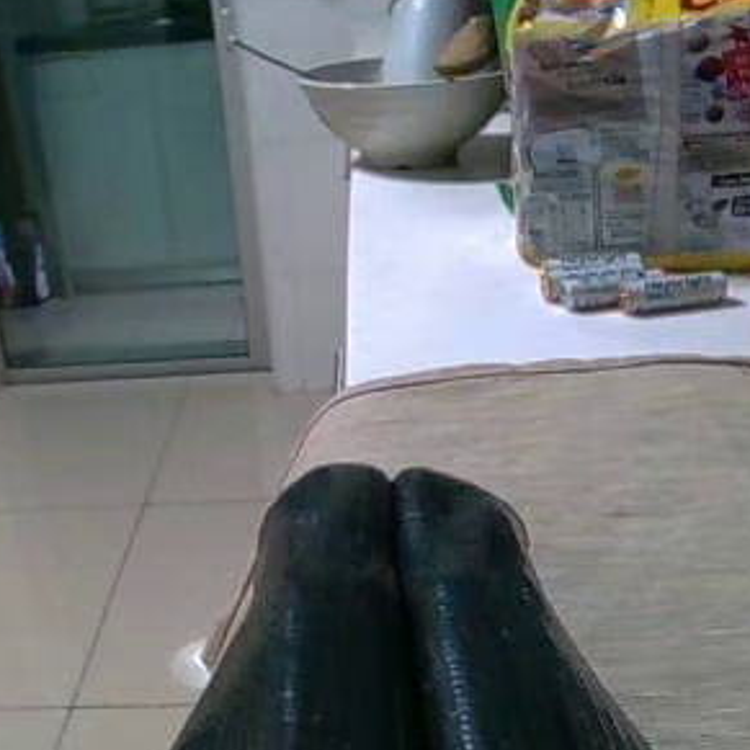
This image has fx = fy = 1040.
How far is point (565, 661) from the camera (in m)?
0.070
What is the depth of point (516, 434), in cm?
35.9
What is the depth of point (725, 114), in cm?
47.0
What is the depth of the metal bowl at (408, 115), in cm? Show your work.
Actual size ≈ 12.3 cm
Edges: (310, 105), (485, 123)
Apparent size = √((485 - 310)² + (123 - 105)²) = 176 px
Distance = focal length · actual size / apparent size = 1040 · 12.3 / 176 = 72.7 cm
